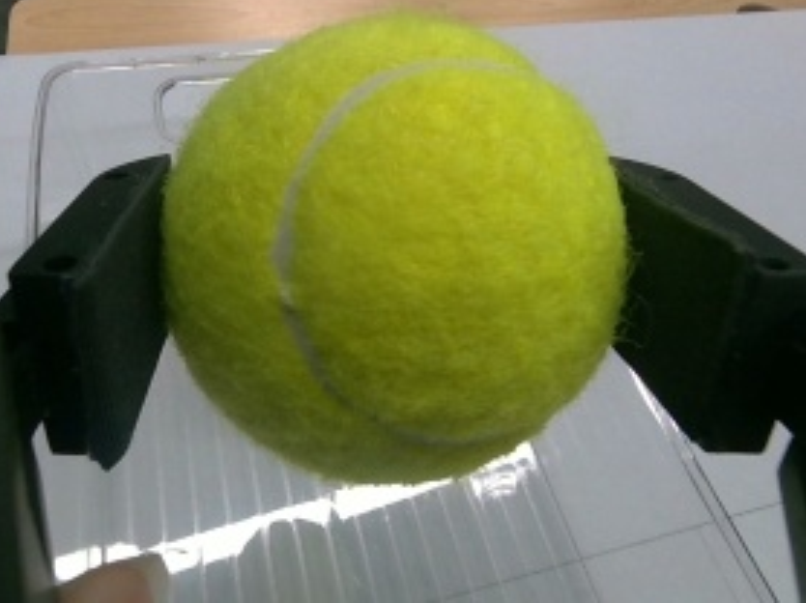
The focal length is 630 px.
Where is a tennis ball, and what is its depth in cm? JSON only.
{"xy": [395, 213], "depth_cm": 7.8}
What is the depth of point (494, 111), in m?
0.083
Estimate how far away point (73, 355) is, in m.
0.077
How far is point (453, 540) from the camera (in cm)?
21.0
